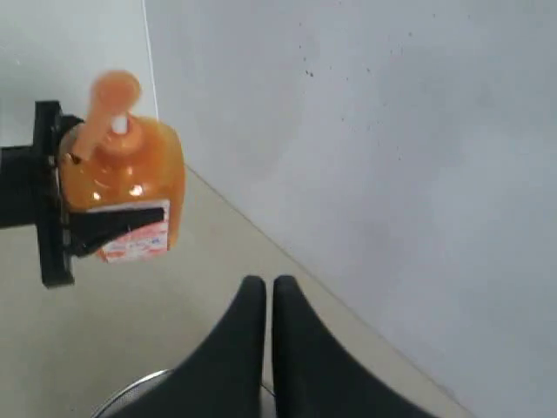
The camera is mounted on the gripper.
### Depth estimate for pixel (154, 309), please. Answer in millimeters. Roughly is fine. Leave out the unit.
630

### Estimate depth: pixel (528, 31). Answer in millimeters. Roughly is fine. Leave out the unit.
332

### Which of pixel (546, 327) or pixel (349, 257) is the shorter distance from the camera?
pixel (546, 327)

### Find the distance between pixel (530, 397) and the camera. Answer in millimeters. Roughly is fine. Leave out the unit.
425

